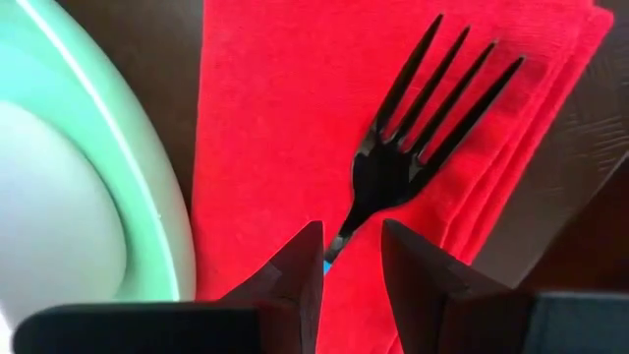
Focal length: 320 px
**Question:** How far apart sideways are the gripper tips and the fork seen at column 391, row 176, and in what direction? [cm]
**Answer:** right: 1.3 cm

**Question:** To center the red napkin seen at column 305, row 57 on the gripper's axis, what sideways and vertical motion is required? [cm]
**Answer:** left: 1.6 cm, then up: 5.6 cm

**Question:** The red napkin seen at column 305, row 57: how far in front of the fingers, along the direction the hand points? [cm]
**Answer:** 1.6 cm

